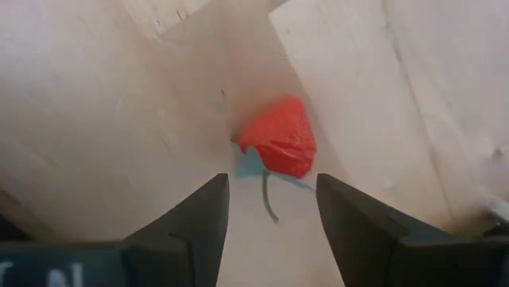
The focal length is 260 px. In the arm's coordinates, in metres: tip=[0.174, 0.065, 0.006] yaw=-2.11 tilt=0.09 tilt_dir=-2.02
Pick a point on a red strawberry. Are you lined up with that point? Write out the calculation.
Red strawberry: at (278, 138)
Spot straight below the gripper: (278, 180)
Gap right in the image ≈ 0.000 m
Gap up in the image ≈ 0.020 m
Image right, in the arm's axes = (cos(yaw), sin(yaw)) = (cos(-2.11), sin(-2.11)) = (-0.513, -0.858)
Image up, in the arm's axes = (-sin(yaw), cos(yaw)) = (0.858, -0.513)
Move = gap right × image right + gap up × image up = 0.000 × (-0.513, -0.858) + 0.020 × (0.858, -0.513) = (0.017, -0.010) m
New position = tip + move = (0.174, 0.065) + (0.017, -0.010) = (0.191, 0.055) m
Length of the move = √(0.017² + (-0.010)²) = 0.01972 m
Lined up (within 0.02 m)? 0.01972 < 0.02, so yes
